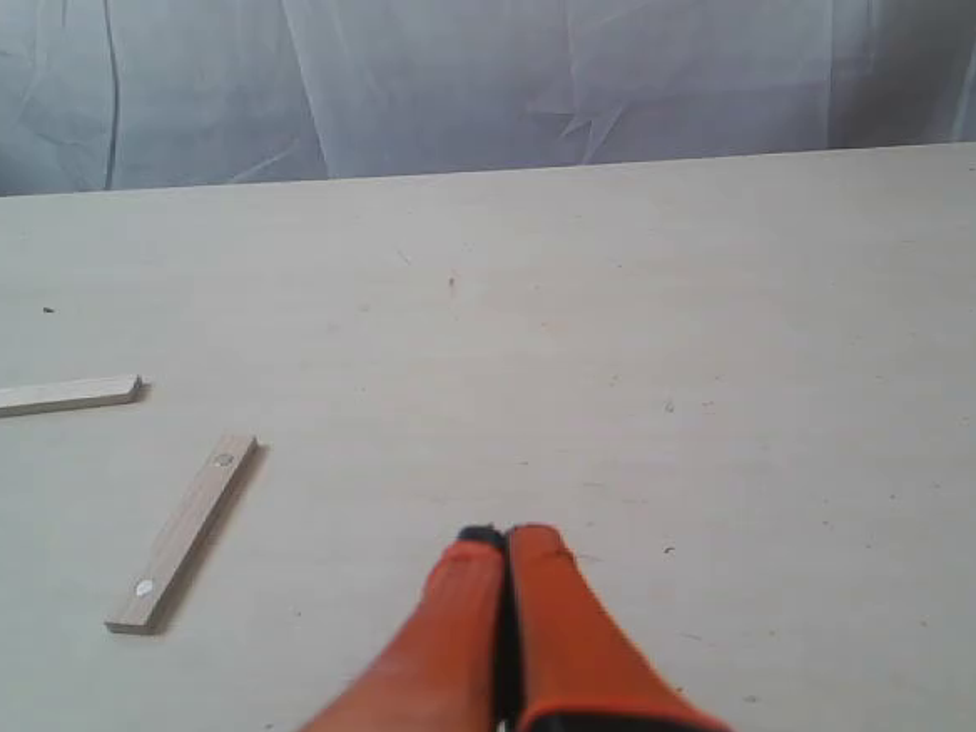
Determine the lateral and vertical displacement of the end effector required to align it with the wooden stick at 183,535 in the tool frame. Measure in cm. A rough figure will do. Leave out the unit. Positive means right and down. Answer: [-14, 13]
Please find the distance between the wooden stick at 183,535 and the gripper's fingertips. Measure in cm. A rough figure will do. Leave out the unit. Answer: 29
